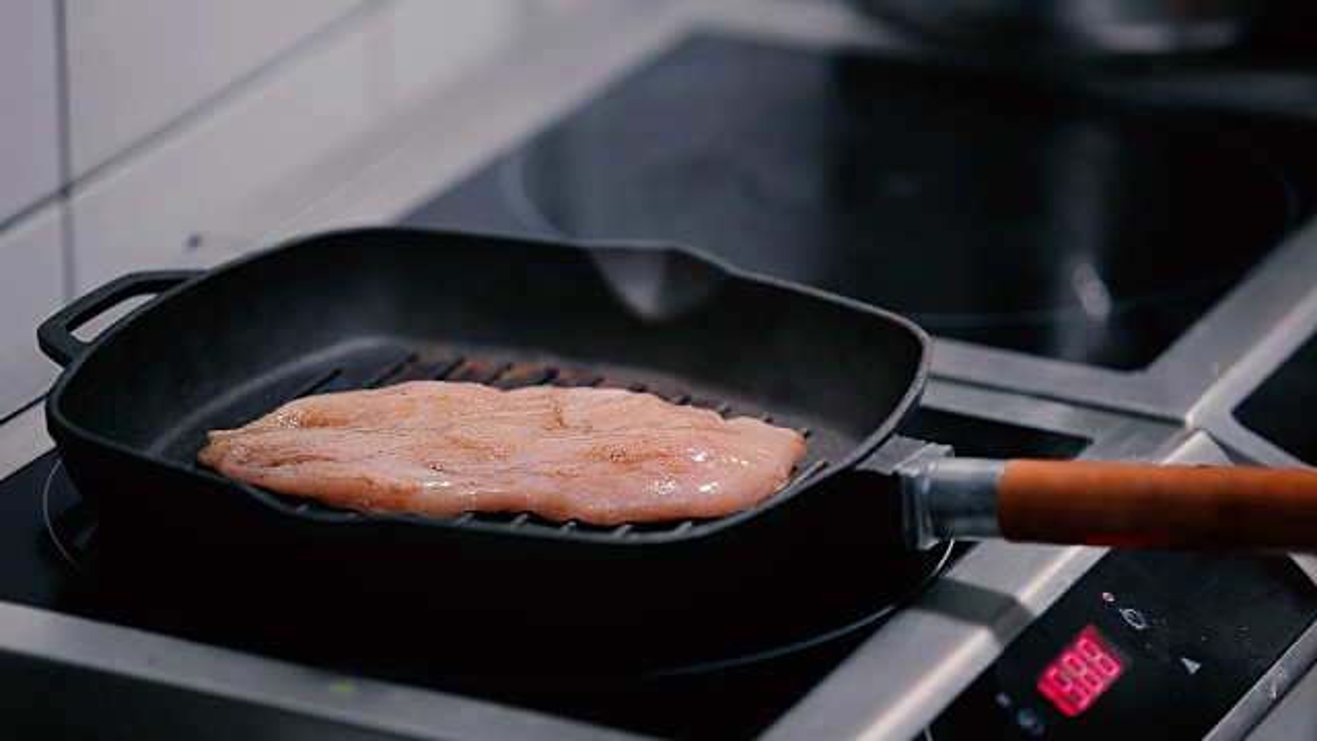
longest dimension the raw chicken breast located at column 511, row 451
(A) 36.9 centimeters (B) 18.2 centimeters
(B)

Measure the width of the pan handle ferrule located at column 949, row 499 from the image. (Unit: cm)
2.3 centimeters

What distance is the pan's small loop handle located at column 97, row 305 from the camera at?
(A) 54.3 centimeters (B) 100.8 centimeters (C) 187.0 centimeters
(B)

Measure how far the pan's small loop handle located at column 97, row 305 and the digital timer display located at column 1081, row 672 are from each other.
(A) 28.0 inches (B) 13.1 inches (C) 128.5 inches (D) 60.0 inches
(B)

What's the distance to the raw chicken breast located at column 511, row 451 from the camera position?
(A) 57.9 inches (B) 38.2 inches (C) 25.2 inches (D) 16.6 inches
(B)

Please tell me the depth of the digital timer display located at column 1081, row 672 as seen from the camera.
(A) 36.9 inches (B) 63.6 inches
(A)

